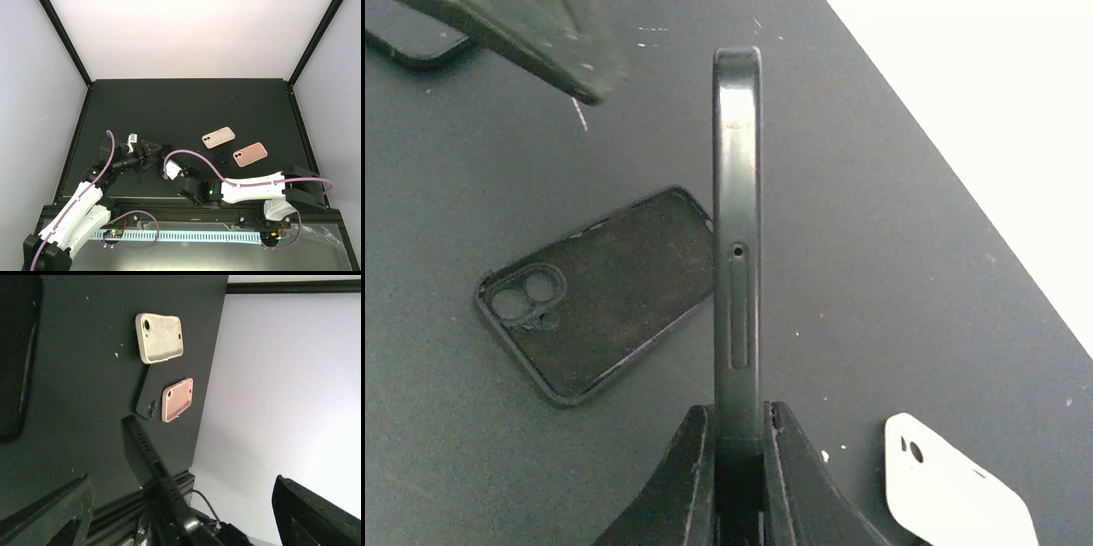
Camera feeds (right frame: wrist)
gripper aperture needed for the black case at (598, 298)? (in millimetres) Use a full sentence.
The span of the black case at (598, 298) from edge to edge is 75 mm.

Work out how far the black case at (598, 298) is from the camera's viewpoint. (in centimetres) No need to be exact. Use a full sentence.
From the viewpoint of this photo, the black case at (598, 298) is 24 cm away.

